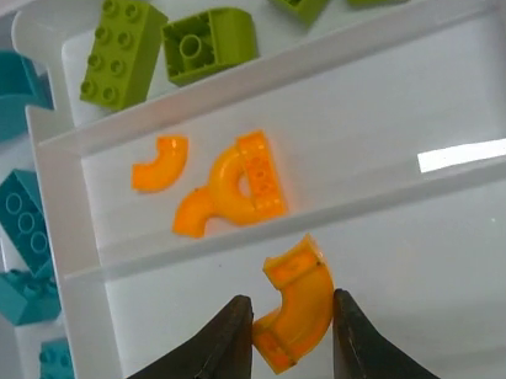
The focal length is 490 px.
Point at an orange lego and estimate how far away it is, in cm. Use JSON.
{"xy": [153, 176], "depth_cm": 28.6}
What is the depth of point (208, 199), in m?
0.273
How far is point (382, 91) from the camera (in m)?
0.252
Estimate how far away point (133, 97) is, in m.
0.284
